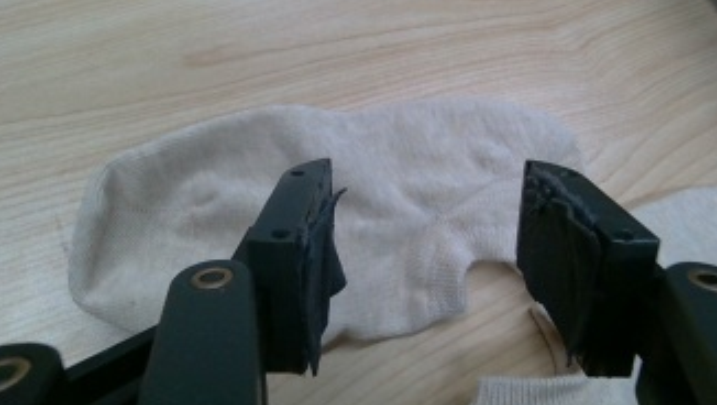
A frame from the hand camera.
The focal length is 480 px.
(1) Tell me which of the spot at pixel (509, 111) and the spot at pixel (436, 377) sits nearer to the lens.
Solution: the spot at pixel (436, 377)
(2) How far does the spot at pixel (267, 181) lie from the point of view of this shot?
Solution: 6.8 in
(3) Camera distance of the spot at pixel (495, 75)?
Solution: 8.1 in
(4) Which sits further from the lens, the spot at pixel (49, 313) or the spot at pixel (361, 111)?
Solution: the spot at pixel (361, 111)
